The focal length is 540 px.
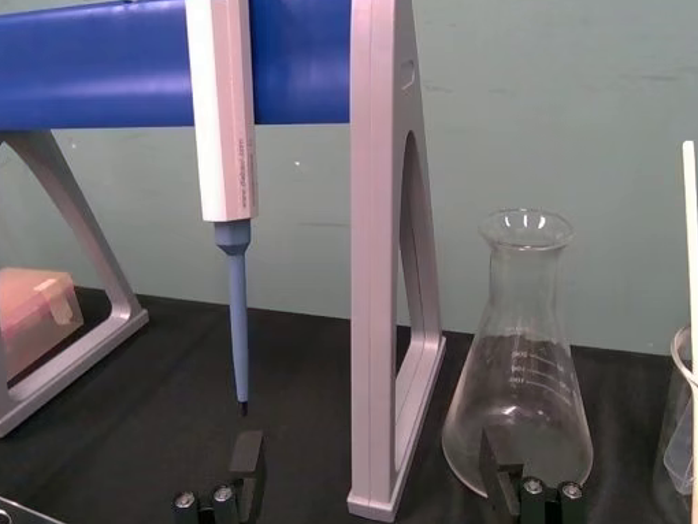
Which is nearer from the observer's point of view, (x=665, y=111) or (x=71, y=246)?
(x=665, y=111)

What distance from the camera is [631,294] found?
0.637 metres

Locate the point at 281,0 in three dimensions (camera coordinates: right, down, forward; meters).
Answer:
(-0.033, -0.126, 0.257)

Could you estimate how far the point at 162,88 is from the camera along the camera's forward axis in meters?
0.288

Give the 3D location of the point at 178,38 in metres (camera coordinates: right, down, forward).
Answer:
(-0.089, -0.117, 0.278)

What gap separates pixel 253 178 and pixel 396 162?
0.232ft

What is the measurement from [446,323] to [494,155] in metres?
0.243

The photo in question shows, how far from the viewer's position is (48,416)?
0.398 meters

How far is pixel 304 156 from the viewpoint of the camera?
0.717 meters

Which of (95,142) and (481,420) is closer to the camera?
(481,420)

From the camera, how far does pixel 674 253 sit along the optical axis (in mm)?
599

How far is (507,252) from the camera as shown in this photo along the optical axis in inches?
10.02

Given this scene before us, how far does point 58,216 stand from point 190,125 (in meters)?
0.822

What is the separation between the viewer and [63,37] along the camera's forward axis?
0.991ft

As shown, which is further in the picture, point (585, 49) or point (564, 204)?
point (564, 204)

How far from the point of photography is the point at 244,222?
26.6 cm

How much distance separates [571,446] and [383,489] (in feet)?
0.329

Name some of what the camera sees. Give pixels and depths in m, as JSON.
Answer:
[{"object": "cream stick", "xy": [695, 331], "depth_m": 0.263}, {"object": "flask", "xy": [522, 360], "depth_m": 0.271}]
